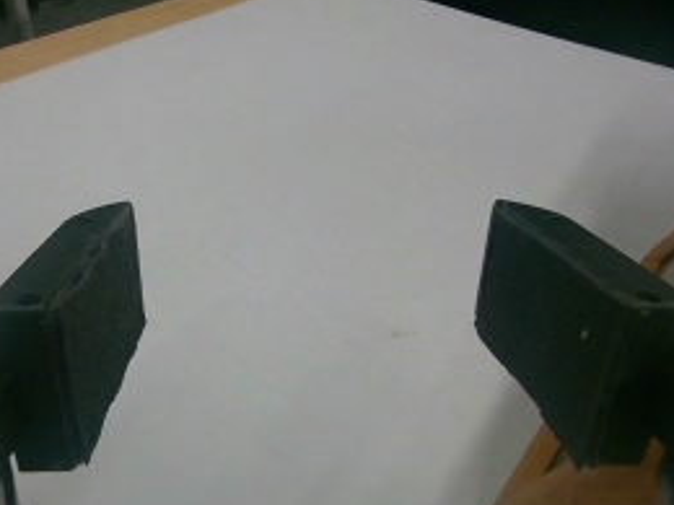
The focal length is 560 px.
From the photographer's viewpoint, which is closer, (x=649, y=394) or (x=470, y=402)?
(x=649, y=394)

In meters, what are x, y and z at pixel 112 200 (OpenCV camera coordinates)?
(-0.113, -0.026, 0.273)

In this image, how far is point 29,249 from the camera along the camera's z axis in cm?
23.9

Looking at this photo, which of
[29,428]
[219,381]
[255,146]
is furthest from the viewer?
[255,146]

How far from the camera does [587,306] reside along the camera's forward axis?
0.084m

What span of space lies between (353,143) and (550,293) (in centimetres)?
26.6

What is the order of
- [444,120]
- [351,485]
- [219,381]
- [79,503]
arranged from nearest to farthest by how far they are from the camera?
[79,503]
[351,485]
[219,381]
[444,120]

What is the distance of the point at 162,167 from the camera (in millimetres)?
302

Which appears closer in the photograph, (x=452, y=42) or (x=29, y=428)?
(x=29, y=428)

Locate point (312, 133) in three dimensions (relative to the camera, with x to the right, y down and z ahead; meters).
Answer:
(-0.016, -0.073, 0.351)

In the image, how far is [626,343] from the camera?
7.8cm

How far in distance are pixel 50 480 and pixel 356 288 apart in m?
0.141

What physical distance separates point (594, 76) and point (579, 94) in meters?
0.046

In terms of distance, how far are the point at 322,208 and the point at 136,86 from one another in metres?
0.173

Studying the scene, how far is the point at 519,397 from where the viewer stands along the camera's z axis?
0.716 feet

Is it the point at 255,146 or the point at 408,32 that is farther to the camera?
the point at 408,32

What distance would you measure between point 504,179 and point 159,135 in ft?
0.663

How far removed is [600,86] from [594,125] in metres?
0.075

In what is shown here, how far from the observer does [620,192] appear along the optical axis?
345 mm

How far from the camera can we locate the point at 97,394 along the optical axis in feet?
0.266

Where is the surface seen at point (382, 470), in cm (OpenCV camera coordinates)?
(1.5, 7.2, 18.7)

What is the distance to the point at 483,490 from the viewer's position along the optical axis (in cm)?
18.7

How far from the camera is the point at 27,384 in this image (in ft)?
0.231
